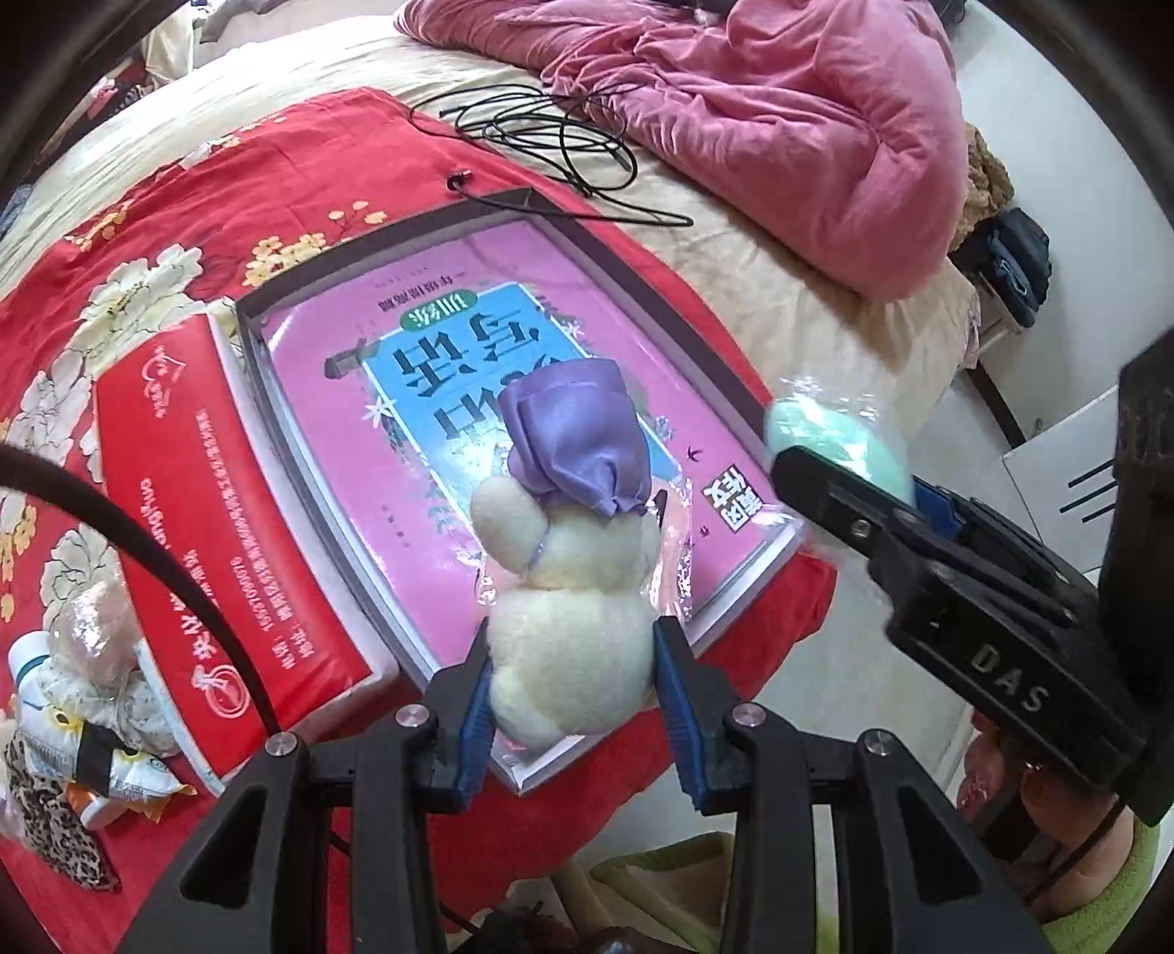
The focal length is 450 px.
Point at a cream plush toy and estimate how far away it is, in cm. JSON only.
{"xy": [569, 521], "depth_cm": 10.9}
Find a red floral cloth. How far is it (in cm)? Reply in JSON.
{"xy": [336, 166], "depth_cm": 28.7}
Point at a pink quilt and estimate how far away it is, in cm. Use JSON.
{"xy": [817, 166], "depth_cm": 28.3}
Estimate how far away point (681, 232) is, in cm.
34.6
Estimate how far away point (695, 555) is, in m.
0.236
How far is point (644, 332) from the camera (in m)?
0.280
